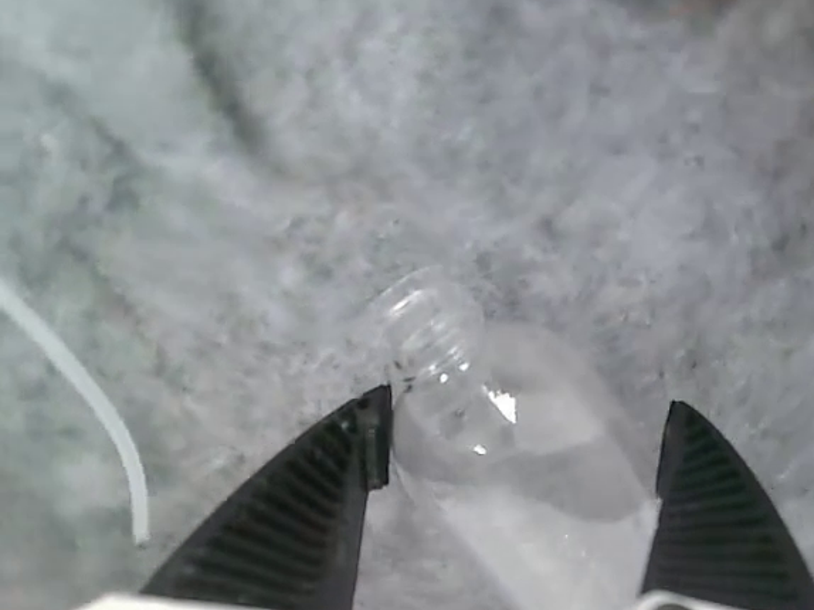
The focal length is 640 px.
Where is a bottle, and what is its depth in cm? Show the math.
Location: (505, 443)
Opposite edges: (443, 520), (597, 380)
Apparent span = sqrt((597 - 443)**2 + (520 - 380)**2) = 208 px
Real span ~ 4.7 cm
Depth = focal length * real span / apparent span = 640 * 4.7 / 208 = 14.5 cm
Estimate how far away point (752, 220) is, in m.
0.133
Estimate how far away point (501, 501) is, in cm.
13.9
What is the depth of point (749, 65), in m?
0.122
